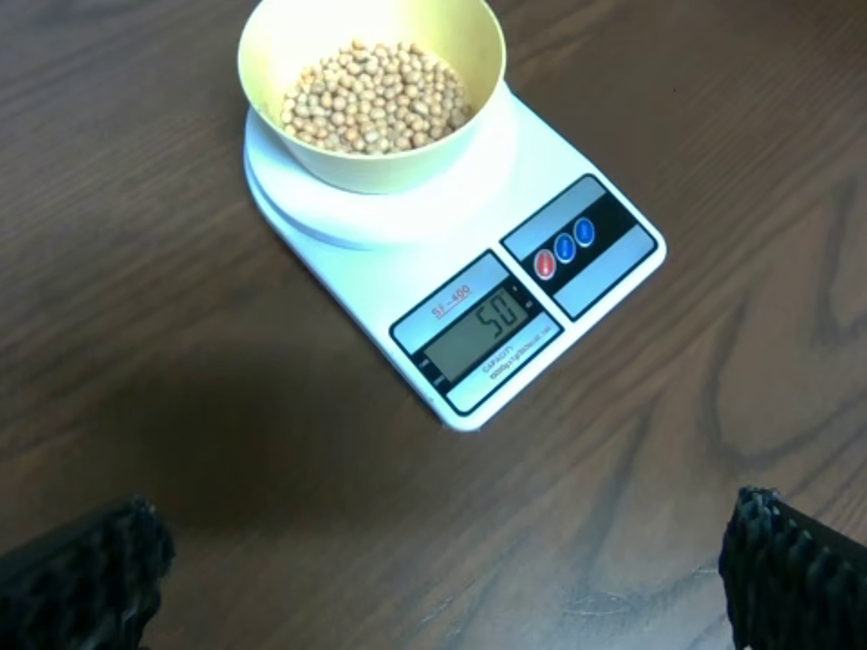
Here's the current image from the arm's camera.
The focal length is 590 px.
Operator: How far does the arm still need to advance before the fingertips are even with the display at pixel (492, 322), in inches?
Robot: Roughly 7.2 inches.
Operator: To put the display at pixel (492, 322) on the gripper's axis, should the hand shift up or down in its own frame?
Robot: In gripper coordinates, the vertical direction toward the display at pixel (492, 322) is down.
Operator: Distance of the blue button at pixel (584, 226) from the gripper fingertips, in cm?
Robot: Estimated at 23.5 centimeters.
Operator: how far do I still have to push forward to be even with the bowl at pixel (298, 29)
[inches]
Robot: It's 9.7 inches.
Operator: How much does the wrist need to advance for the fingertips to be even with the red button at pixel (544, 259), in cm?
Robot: I'd say 20.9 centimeters.
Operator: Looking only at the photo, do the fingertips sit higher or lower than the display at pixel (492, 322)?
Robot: The fingertips are lower in the photo.
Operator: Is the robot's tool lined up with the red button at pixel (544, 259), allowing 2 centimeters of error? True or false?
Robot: false
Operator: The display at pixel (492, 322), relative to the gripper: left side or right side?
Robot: I'd say right.
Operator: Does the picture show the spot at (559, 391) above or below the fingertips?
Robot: In the picture, the spot at (559, 391) is above the fingertips.
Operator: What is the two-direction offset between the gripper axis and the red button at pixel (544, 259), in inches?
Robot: Move the gripper 1.8 inches right and 1.1 inches down.
